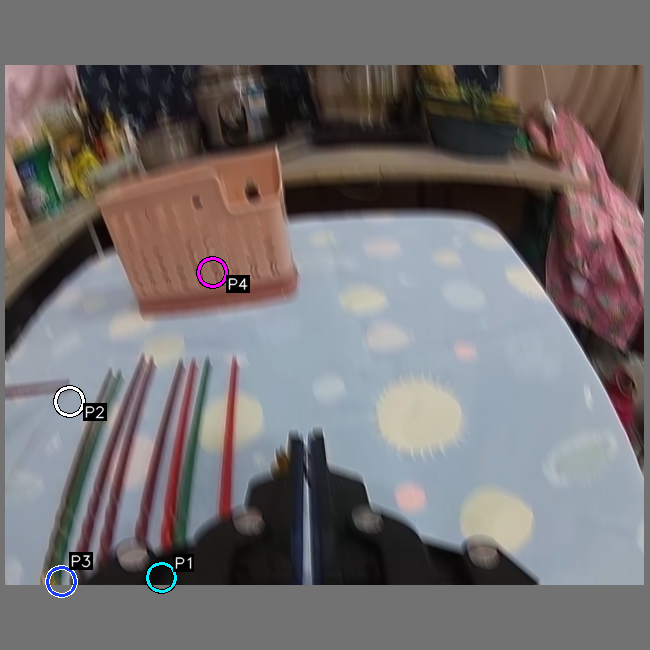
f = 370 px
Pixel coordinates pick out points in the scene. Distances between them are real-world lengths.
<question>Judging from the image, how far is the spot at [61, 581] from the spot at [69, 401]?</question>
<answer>about 181 millimeters</answer>
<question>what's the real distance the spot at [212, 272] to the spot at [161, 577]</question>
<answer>about 326 millimeters</answer>
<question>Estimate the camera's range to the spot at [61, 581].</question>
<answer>about 154 millimeters</answer>
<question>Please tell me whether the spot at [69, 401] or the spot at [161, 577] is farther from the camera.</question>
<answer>the spot at [69, 401]</answer>
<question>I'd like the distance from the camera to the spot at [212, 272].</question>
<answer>about 358 millimeters</answer>
